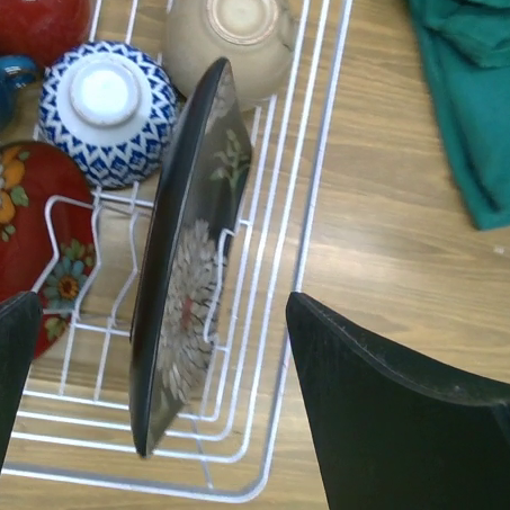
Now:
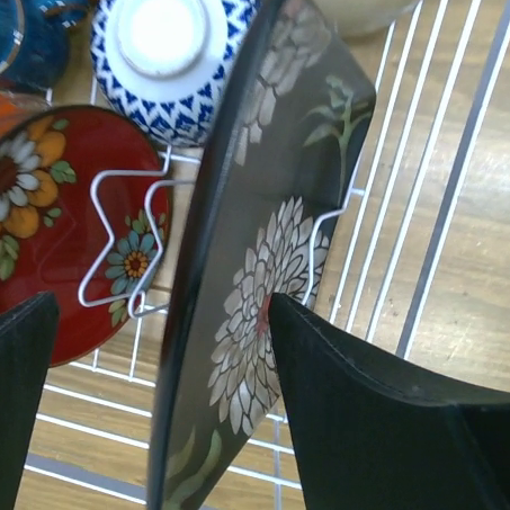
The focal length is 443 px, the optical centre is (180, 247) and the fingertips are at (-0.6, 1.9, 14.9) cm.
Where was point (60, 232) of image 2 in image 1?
[12, 248]
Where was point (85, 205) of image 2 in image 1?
[33, 227]
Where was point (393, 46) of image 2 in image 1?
[260, 124]
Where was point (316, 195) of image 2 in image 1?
[216, 221]
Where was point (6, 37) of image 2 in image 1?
out of view
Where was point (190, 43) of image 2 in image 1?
[127, 103]
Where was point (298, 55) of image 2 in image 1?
[218, 106]
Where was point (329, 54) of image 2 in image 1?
[232, 112]
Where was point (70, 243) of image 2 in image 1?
[19, 259]
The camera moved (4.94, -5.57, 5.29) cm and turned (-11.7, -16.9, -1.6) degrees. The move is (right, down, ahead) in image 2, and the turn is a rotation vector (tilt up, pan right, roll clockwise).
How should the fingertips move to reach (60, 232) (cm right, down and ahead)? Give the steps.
Same point in image 1: (12, 248)
Lens distortion: small
Corrected for the turn = (12, 248) rotated by (11.7, 16.9, 1.6) degrees = (150, 156)
Shift in x = 150 - 60 = 90 px
Pixels from centre = 150 - 180 = -30 px
Depth = (focal length * move right - pixels from centre * move ahead) / shift = (443 * 4.94 - (-30) * 5.29) / 90 = (2188.42 - (-158.7)) / 90 = 2347.12 / 90 = 26.1 cm
Right of the camera = (x - centre x) * depth / focal length = (60 - 180) * 26.1 / 443 = -7.1 cm
Down from the camera = (y - centre y) * depth / focal length = (232 - 247) * 26.1 / 443 = -0.9 cm
Offset = (right, down, depth) - fingertips = (-7.1, -0.9, 26.1) - (-0.6, 1.9, 14.9) = (-6.5, -2.8, 11.2) cm
Is that point where the fingertips would close? no
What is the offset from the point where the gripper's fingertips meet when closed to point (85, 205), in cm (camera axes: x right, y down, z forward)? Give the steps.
Same point in image 1: (33, 227)
Lens distortion: small
Corrected for the turn = (33, 227) rotated by (11.7, 16.9, 1.6) degrees = (169, 135)
Shift in x = 169 - 85 = 84 px
Pixels from centre = 169 - 180 = -11 px
Depth = (focal length * move right - pixels from centre * move ahead) / shift = (443 * 4.94 - (-11) * 5.29) / 84 = (2188.42 - (-58.19)) / 84 = 2246.61 / 84 = 26.7 cm
Right of the camera = (x - centre x) * depth / focal length = (85 - 180) * 26.7 / 443 = -5.7 cm
Down from the camera = (y - centre y) * depth / focal length = (205 - 247) * 26.7 / 443 = -2.5 cm
Offset = (right, down, depth) - fingertips = (-5.7, -2.5, 26.7) - (-0.6, 1.9, 14.9) = (-5.1, -4.4, 11.8) cm
Is that point where the fingertips would close? no
